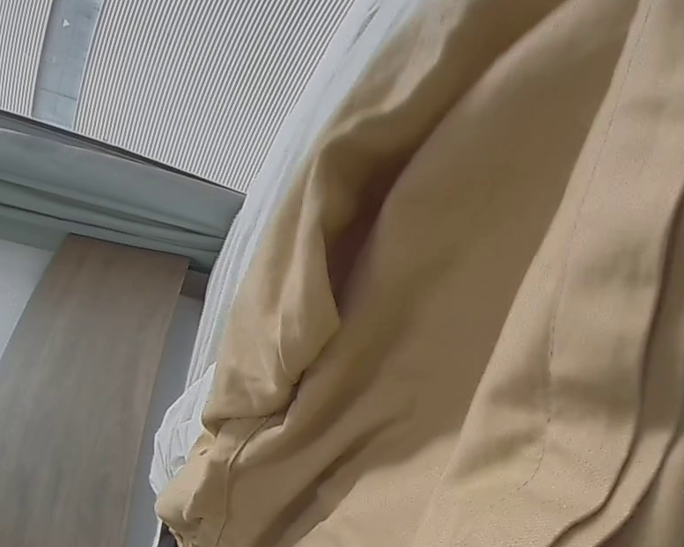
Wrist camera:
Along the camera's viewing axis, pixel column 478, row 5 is 4.5 inches out.
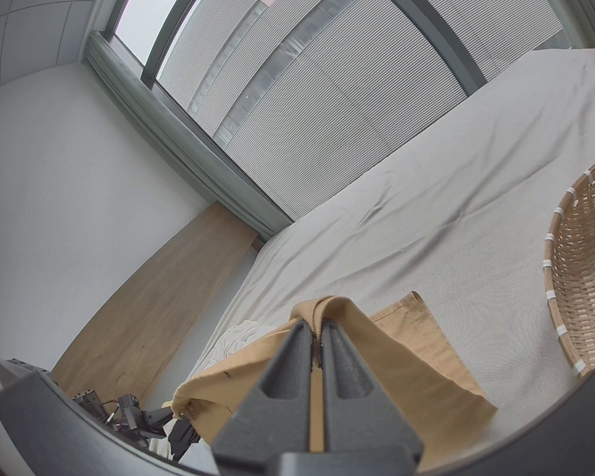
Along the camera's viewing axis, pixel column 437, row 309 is 9.8 inches out.
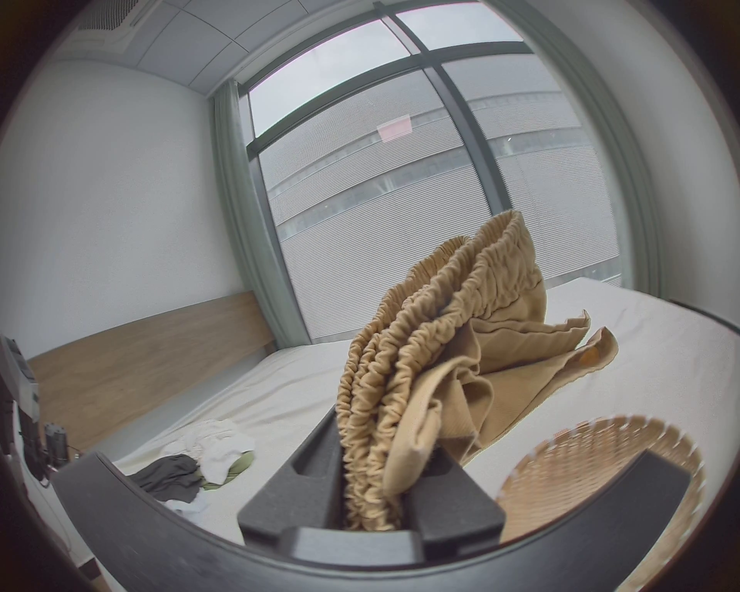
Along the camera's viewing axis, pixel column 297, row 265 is 53.1 inches out.
